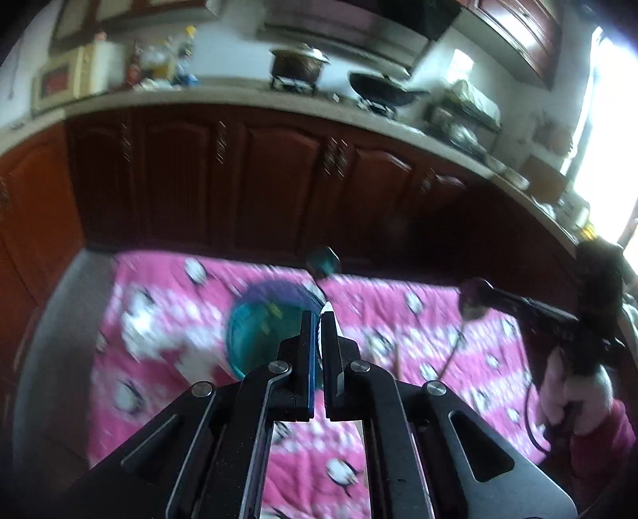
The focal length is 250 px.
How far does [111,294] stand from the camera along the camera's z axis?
0.993ft

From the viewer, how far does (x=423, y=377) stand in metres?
0.361

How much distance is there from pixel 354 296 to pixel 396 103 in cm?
94.1

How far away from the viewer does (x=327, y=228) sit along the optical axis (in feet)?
3.501

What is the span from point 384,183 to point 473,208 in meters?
0.546

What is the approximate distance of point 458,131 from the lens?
3.653 feet

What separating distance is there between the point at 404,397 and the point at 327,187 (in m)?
0.927

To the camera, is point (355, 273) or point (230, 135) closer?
point (230, 135)

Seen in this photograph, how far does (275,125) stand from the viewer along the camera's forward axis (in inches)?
29.27

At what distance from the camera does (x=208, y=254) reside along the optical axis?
1.063 m

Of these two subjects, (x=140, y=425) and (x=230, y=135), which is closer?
(x=140, y=425)

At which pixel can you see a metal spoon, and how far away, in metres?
(472, 310), 0.205 metres

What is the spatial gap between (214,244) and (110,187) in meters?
0.568

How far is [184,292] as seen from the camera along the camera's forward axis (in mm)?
333

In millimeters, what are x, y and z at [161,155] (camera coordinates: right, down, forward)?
(-574, -394, 723)

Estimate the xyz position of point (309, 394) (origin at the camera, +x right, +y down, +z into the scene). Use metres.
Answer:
(-0.002, 0.042, 0.070)

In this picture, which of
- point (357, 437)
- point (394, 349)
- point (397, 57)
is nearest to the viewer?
point (357, 437)

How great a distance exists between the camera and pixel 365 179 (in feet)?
3.050
